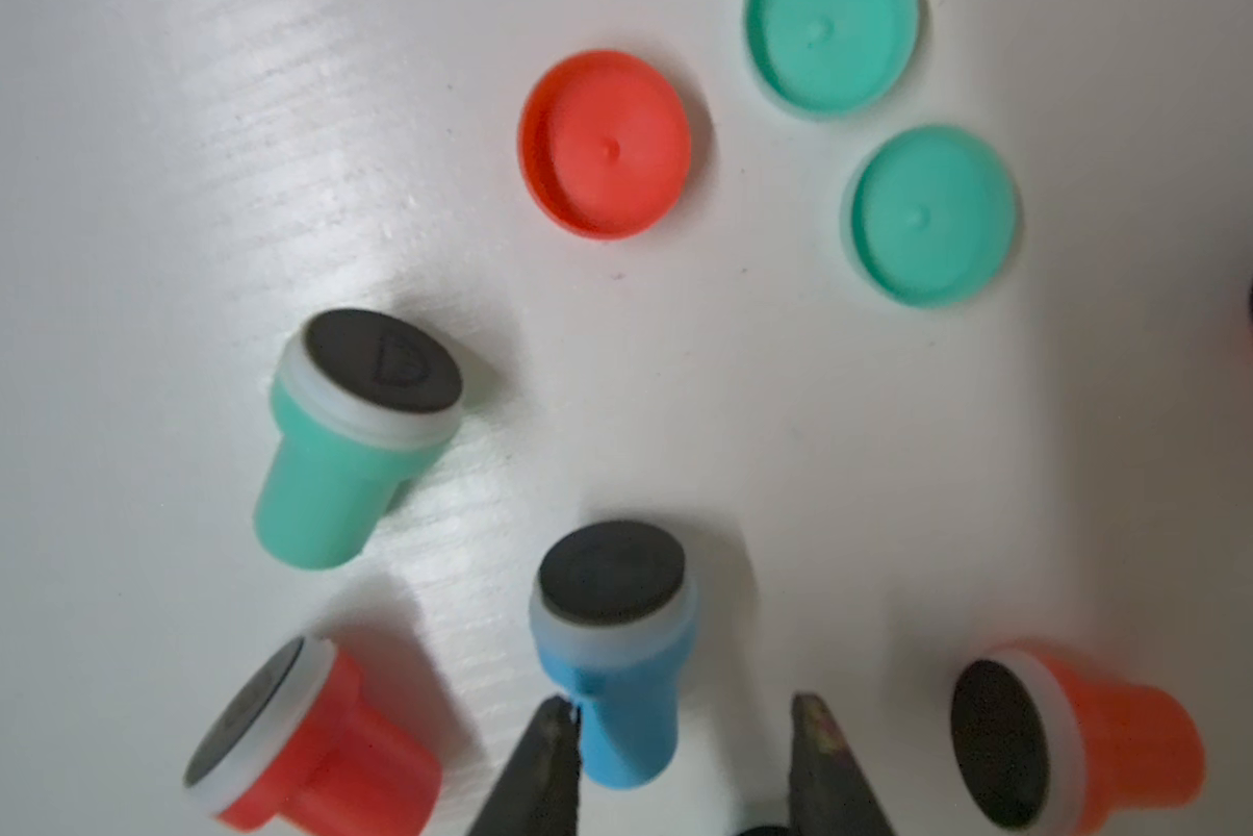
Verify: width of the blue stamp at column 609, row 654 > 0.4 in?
Yep

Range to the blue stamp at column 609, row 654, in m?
0.103 m

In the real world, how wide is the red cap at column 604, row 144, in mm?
27 mm

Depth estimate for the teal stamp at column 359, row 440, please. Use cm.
9.6 cm

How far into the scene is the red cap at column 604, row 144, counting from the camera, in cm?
11.2 cm

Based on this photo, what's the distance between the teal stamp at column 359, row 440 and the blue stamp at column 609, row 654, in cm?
4.6 cm

